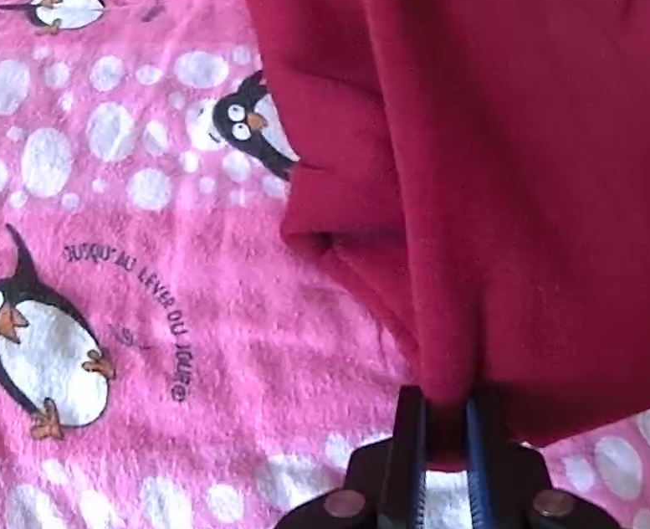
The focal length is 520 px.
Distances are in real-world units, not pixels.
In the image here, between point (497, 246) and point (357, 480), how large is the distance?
7.8 centimetres

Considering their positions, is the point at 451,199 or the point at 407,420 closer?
the point at 407,420

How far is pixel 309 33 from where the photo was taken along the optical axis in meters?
0.159

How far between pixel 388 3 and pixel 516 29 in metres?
0.052

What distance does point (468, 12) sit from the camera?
16.3 centimetres

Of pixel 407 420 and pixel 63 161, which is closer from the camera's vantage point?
pixel 407 420

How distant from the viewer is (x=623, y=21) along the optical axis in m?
0.179

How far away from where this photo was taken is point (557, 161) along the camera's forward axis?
151 mm

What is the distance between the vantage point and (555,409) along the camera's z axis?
0.126 metres

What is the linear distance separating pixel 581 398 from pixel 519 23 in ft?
0.446

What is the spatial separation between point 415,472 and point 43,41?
0.190 m

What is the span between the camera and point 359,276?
0.146 metres

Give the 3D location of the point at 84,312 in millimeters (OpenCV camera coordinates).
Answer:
(-69, 13, 134)

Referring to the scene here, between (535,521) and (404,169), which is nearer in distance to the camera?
(535,521)

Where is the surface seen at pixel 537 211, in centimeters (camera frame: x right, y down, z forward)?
(6.3, -1.6, 14.2)

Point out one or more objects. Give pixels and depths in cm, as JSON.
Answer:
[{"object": "small garment", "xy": [592, 117], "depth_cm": 16.0}, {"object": "pink penguin blanket", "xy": [42, 203], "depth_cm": 14.1}]

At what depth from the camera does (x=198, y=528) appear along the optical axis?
11.5 centimetres

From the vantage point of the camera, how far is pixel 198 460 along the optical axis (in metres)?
0.123
